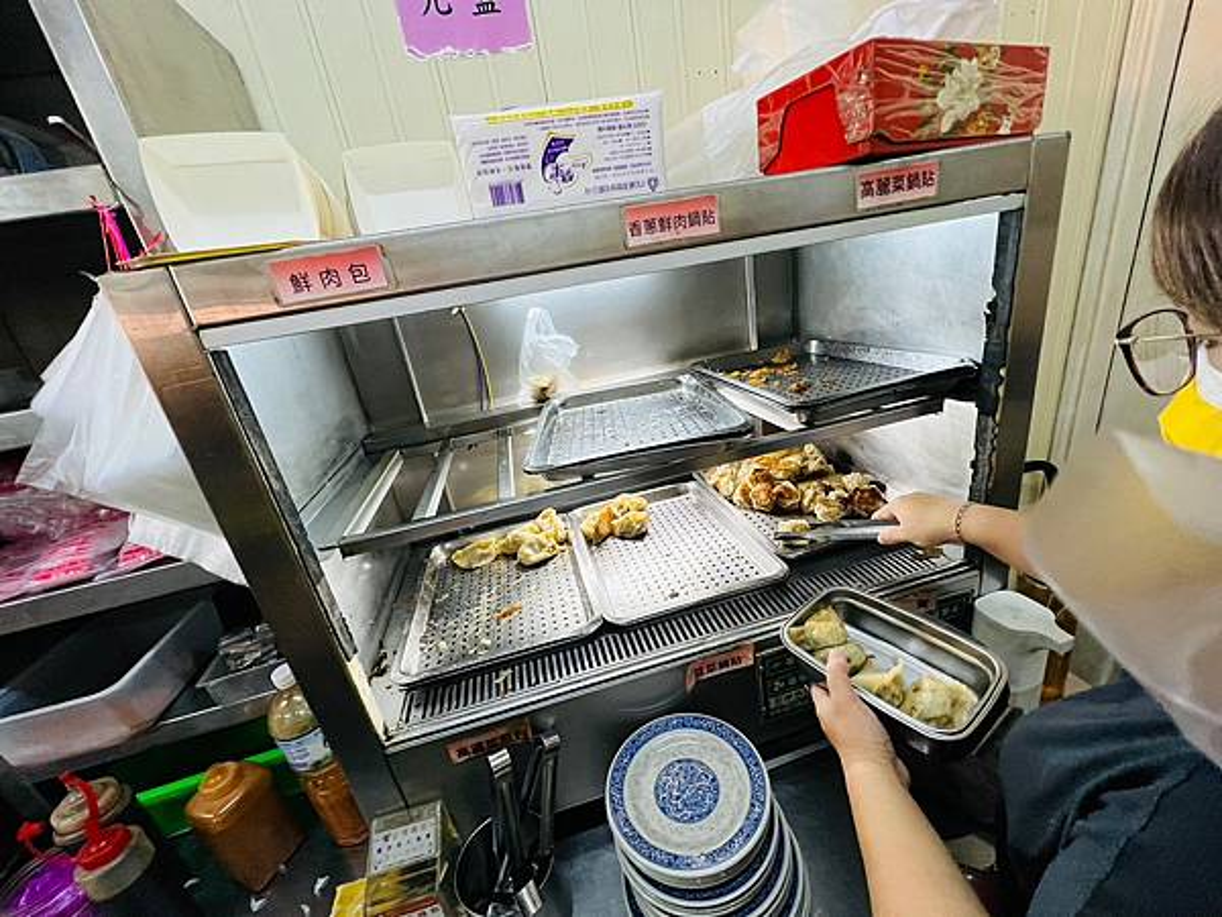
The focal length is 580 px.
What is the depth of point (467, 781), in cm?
66.4
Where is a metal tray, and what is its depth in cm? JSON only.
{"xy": [844, 375], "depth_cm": 85.9}
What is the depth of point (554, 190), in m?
0.55
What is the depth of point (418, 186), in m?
0.62
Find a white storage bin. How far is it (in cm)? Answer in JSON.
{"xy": [233, 190], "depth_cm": 52.3}
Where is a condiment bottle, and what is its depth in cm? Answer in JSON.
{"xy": [314, 761], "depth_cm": 74.7}
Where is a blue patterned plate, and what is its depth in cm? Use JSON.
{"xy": [689, 799], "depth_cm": 62.3}
